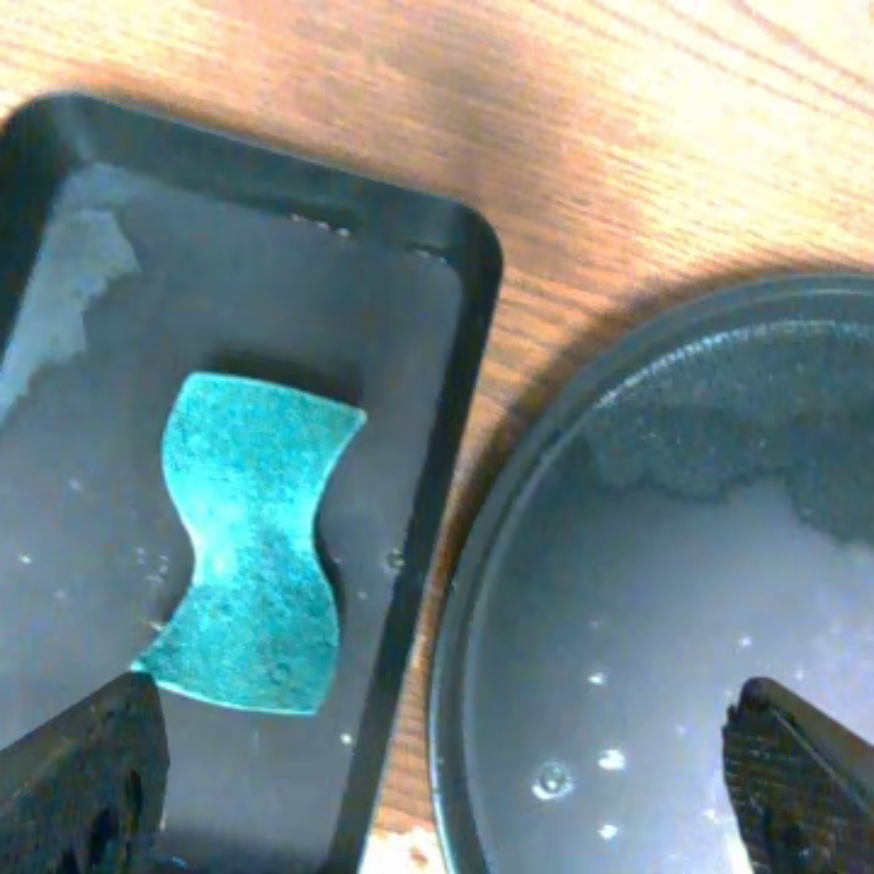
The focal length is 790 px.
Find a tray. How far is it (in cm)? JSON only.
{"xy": [176, 253], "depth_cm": 32.0}
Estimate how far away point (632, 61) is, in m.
0.364
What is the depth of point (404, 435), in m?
0.324
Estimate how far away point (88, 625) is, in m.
0.297
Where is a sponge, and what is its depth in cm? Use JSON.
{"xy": [256, 438], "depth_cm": 28.4}
